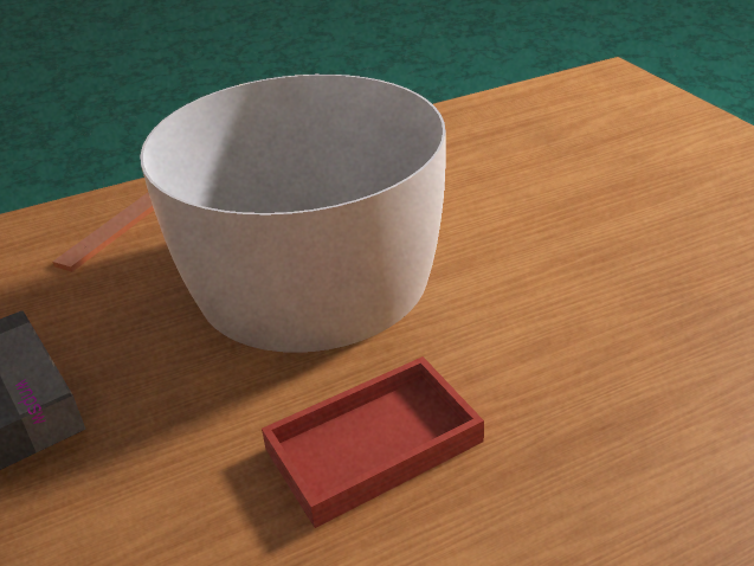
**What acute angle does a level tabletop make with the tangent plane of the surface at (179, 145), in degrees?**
about 88°

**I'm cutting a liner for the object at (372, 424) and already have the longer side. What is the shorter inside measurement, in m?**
about 0.035 metres

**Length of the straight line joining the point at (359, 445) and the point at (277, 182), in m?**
about 0.165 metres

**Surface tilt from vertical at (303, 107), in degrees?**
about 2°

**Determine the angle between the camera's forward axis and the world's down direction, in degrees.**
about 53°

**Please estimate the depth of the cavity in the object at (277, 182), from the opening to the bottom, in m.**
about 0.070 metres

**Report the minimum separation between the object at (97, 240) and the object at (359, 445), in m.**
about 0.156 metres

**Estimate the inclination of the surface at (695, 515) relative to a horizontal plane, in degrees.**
about 0°

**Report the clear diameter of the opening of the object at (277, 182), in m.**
about 0.121 metres

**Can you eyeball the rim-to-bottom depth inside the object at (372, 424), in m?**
about 0.008 metres

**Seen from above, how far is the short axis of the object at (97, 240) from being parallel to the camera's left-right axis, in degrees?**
about 30°

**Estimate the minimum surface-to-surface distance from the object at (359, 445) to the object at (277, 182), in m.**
about 0.029 metres

